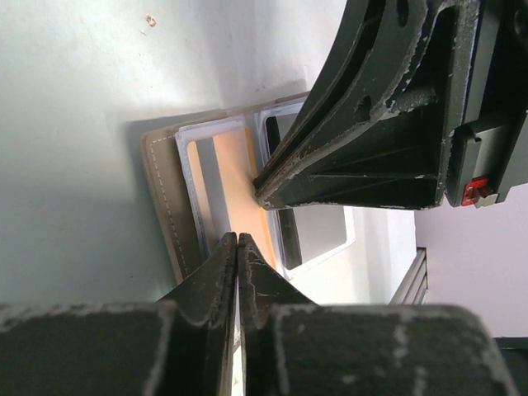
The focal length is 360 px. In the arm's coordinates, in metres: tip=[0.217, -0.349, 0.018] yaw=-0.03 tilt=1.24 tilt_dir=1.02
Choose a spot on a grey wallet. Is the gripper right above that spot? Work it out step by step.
Grey wallet: pixel (159, 190)
Where the gripper would land: (210, 240)
Gap right in the picture ≈ -0.033 m
Gap up in the picture ≈ 0.020 m
Picture right, in the arm's axes = (cos(yaw), sin(yaw)) = (cos(-0.03), sin(-0.03)) = (1.000, -0.030)
Picture up, in the arm's axes = (-sin(yaw), cos(yaw)) = (0.030, 1.000)
Move = gap right · picture right + gap up · picture up = -0.033 · (1.000, -0.030) + 0.020 · (0.030, 1.000) = (-0.032, 0.021) m
New position = tip + move = (0.217, -0.349) + (-0.032, 0.021) = (0.185, -0.328) m
Distance to move = √((-0.032)² + 0.021²) = 0.038 m
Lined up (within 0.02 m)? 0.038 ≥ 0.02, so no
